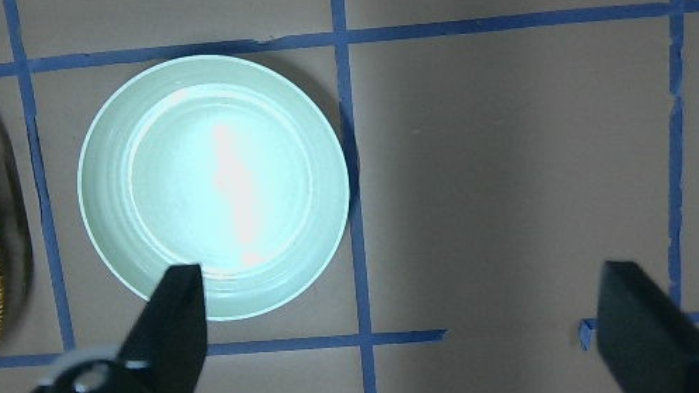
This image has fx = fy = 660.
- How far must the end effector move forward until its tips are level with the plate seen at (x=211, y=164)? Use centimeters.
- 31.8 centimeters ahead.
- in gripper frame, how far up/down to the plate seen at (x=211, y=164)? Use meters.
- The gripper should go 0.059 meters down.
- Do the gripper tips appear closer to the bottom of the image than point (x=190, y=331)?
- No.
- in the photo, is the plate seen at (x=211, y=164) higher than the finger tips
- Yes.
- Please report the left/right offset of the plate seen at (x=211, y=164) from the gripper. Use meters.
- Best guess: 0.123 meters to the left.
